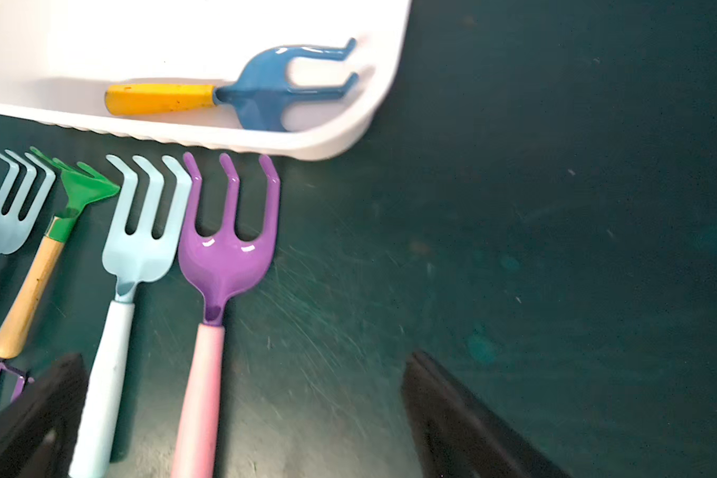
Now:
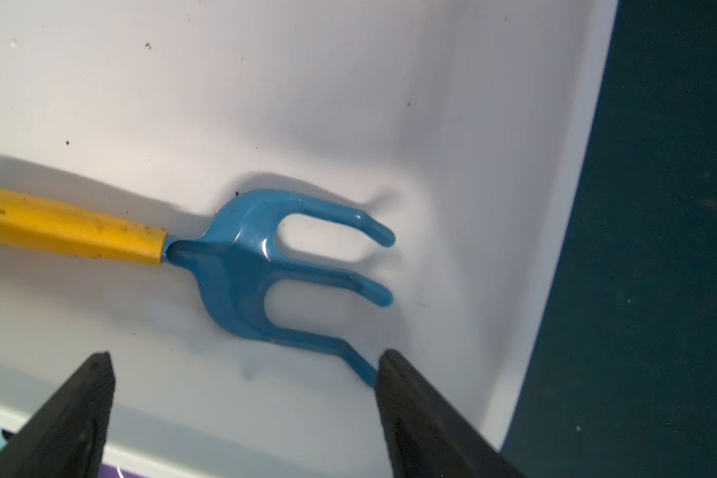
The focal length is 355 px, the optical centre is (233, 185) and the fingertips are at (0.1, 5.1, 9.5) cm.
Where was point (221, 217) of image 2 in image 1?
[247, 70]
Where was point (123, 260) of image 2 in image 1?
[193, 105]
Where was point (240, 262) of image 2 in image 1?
[263, 96]
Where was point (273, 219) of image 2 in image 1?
[282, 63]
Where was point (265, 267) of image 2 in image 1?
[279, 95]
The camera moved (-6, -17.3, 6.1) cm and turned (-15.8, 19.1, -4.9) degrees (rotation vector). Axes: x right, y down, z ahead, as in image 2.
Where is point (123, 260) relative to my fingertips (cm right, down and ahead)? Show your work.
Same point in image 1: (193, 105)
Lens distortion: small
Corrected for the turn = (193, 105) rotated by (15.8, -19.1, 4.9) degrees = (63, -34)
Disparity in y = -34 − 260 = -294 px
Pixels from centre = -34 − 185 = -219 px
Depth = (focal length × move down − pixels from centre × move ahead) / disparity = (355 × (-17.3) − (-219) × 6.1) / (-294) = (-6141.5 − (-1335.9)) / (-294) = -4805.6 / (-294) = 16.3 cm
Right of the camera ≈ -5.1 cm
Down from the camera ≈ 3.2 cm
From the fingertips = (right, down, depth) − fingertips = (-5.1, 3.2, 16.3) − (0.1, 5.1, 9.5) = (-5.2, -1.9, 6.8) cm
If I closed now, would that point be between the fingertips? no
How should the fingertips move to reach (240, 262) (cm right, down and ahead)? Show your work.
Same point in image 1: (263, 96)
Lens distortion: small
Corrected for the turn = (263, 96) rotated by (15.8, -19.1, 4.9) degrees = (152, -26)
Disparity in y = -26 − 262 = -288 px
Pixels from centre = -26 − 185 = -211 px
Depth = (focal length × move down − pixels from centre × move ahead) / disparity = (355 × (-17.3) − (-211) × 6.1) / (-288) = (-6141.5 − (-1287.1)) / (-288) = -4854.4 / (-288) = 16.9 cm
Right of the camera ≈ 0.3 cm
Down from the camera ≈ 3.4 cm
From the fingertips = (right, down, depth) − fingertips = (0.3, 3.4, 16.9) − (0.1, 5.1, 9.5) = (0.2, -1.7, 7.4) cm
If I closed now, would that point be between the fingertips? no
